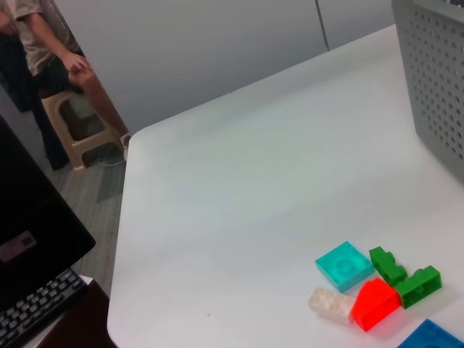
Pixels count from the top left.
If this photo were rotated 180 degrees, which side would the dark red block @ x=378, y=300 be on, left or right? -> Left
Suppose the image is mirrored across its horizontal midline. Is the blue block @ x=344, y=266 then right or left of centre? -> Right
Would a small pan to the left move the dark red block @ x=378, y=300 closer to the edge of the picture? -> Yes
